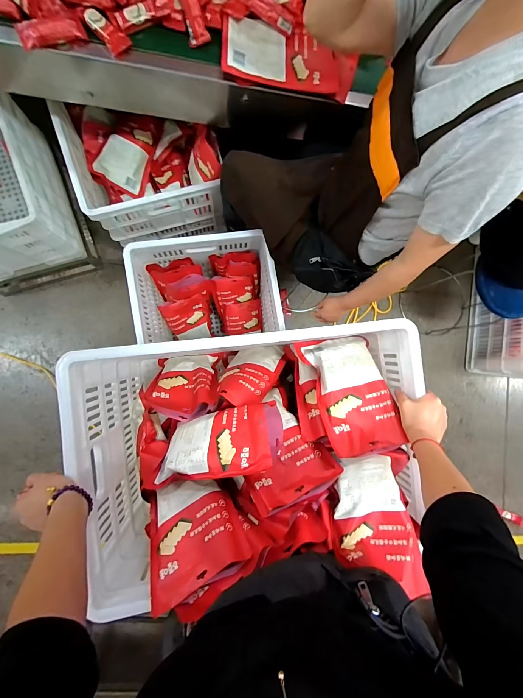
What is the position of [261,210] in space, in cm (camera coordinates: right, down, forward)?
(0.2, -40.7, 84.9)

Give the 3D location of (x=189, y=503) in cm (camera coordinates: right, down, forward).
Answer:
(-14.3, 30.9, 58.0)

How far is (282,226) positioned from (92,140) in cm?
79.5

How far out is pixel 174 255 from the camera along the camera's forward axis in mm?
1026

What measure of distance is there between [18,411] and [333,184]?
4.350 ft

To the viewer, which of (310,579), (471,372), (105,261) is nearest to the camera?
(310,579)

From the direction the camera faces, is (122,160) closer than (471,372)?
Yes

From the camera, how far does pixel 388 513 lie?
0.555 meters

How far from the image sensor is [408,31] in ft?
1.577

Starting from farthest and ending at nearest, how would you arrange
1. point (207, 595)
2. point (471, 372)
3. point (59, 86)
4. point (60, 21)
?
point (471, 372) > point (59, 86) > point (60, 21) > point (207, 595)

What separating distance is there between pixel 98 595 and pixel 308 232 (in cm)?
87.7

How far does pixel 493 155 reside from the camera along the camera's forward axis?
15.96 inches

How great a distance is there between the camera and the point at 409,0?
1.504 ft

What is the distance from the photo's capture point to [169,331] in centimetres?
120.5

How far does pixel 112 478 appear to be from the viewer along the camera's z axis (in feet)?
2.040

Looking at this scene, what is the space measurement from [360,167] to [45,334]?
4.037 ft

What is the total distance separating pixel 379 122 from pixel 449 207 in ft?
0.700

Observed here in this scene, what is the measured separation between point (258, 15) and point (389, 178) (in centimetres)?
57.8

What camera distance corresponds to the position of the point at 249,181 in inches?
32.10

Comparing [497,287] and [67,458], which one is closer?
[67,458]

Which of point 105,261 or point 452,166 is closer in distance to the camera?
point 452,166

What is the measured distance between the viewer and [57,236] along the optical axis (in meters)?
1.012

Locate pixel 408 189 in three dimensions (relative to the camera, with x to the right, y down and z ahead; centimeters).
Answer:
(26.7, -28.8, 51.9)
